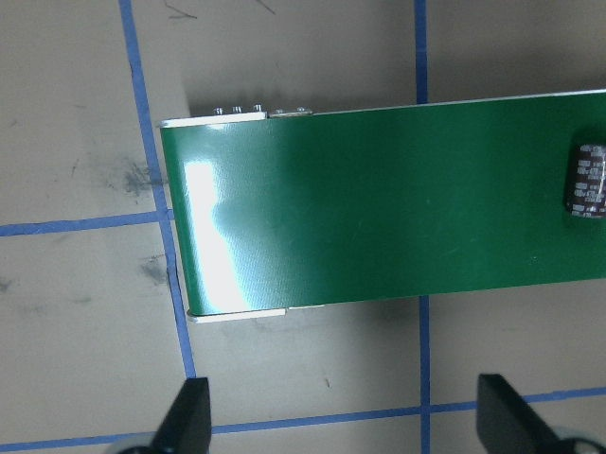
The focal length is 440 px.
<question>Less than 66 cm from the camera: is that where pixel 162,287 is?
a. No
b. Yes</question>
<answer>b.</answer>
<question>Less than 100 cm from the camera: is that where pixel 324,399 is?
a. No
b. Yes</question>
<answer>b.</answer>
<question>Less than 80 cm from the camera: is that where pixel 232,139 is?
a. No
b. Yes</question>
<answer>b.</answer>
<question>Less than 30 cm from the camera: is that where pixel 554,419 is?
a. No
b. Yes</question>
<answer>a.</answer>
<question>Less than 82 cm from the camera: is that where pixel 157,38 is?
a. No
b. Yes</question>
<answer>b.</answer>
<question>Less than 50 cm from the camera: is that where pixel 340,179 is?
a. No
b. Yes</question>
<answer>b.</answer>
